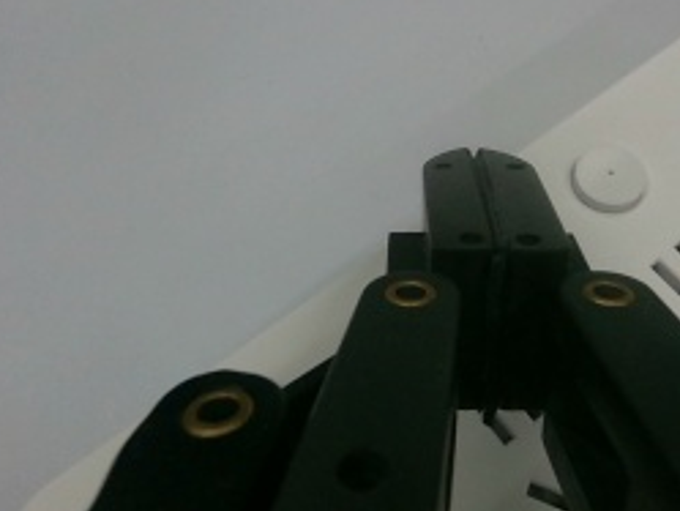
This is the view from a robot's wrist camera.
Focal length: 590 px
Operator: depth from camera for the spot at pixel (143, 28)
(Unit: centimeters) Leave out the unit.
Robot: 20.9
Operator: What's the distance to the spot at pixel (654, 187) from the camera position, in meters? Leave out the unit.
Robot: 0.112
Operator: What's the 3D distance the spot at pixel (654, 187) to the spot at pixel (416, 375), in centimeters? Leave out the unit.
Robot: 7.8
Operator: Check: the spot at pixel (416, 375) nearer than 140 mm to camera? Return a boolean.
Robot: true
